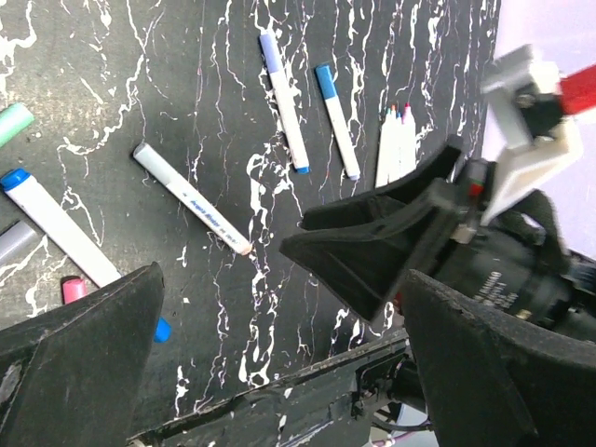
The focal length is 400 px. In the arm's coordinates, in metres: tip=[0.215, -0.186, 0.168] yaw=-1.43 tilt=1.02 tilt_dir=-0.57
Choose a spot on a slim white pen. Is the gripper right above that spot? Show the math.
Slim white pen: pixel (151, 160)
Where the gripper would land: (103, 227)
Gap right in the picture ≈ 0.031 m
Gap up in the picture ≈ 0.042 m
Picture right, in the arm's axes = (cos(yaw), sin(yaw)) = (cos(-1.43), sin(-1.43)) = (0.140, -0.990)
Picture up, in the arm's axes = (-sin(yaw), cos(yaw)) = (0.990, 0.140)
Move = gap right × picture right + gap up × picture up = 0.031 × (0.140, -0.990) + 0.042 × (0.990, 0.140) = (0.046, -0.025) m
Target = tip + move = (0.215, -0.186) + (0.046, -0.025) = (0.261, -0.211) m
Length of the move = √(0.046² + (-0.025)²) = 0.052 m
Lined up (within 0.02 m)? 0.052 ≥ 0.02, so no
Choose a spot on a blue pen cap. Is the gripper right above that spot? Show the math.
Blue pen cap: pixel (323, 70)
Where the gripper would land: (103, 227)
Gap right in the picture ≈ 0.207 m
Gap up in the picture ≈ 0.124 m
Picture right, in the arm's axes = (cos(yaw), sin(yaw)) = (cos(-1.43), sin(-1.43)) = (0.140, -0.990)
Picture up, in the arm's axes = (-sin(yaw), cos(yaw)) = (0.990, 0.140)
Move = gap right × picture right + gap up × picture up = 0.207 × (0.140, -0.990) + 0.124 × (0.990, 0.140) = (0.152, -0.188) m
Target = tip + move = (0.215, -0.186) + (0.152, -0.188) = (0.367, -0.374) m
Length of the move = √(0.152² + (-0.188)²) = 0.242 m
Lined up (within 0.02 m)? 0.242 ≥ 0.02, so no
